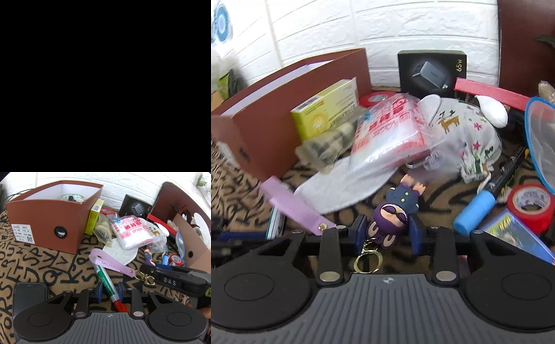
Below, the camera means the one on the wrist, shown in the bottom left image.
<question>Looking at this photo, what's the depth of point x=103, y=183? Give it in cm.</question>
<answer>about 34.7 cm</answer>
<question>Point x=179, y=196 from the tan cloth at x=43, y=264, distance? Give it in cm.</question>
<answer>about 60.4 cm</answer>
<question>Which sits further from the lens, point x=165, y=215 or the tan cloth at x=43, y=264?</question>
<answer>point x=165, y=215</answer>
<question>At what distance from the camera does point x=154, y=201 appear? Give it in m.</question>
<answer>about 0.387 m</answer>
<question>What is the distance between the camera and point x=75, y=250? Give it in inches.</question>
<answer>about 7.3 in</answer>
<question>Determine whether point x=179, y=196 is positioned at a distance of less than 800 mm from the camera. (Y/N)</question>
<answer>Y</answer>
